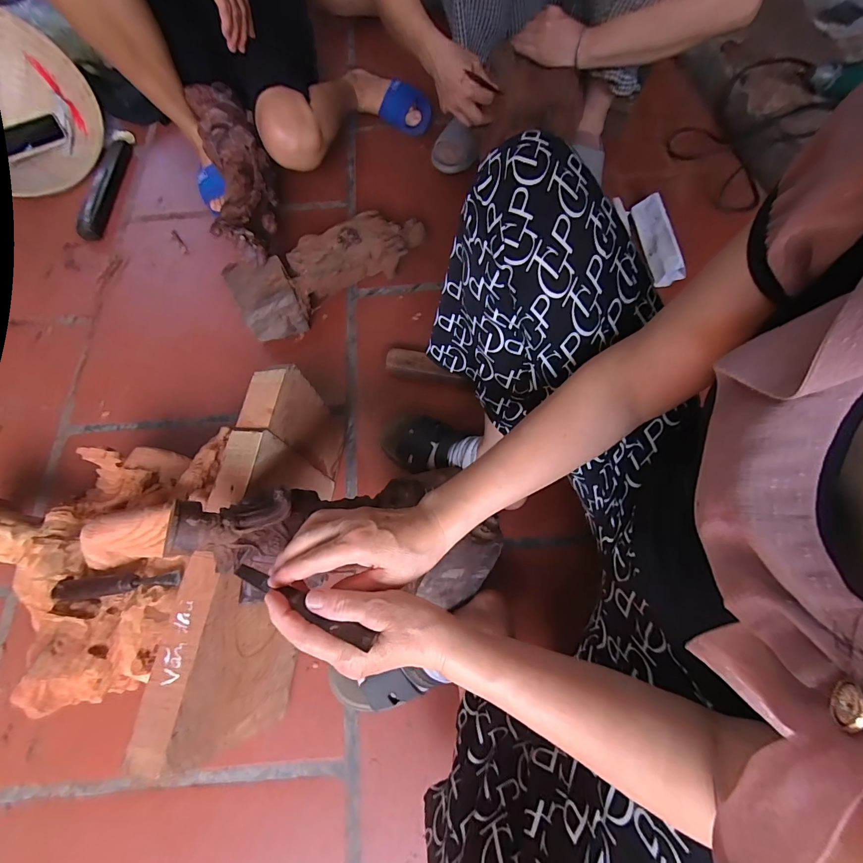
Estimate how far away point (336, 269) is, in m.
0.710
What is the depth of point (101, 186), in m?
0.899
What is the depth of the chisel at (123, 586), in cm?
44.9
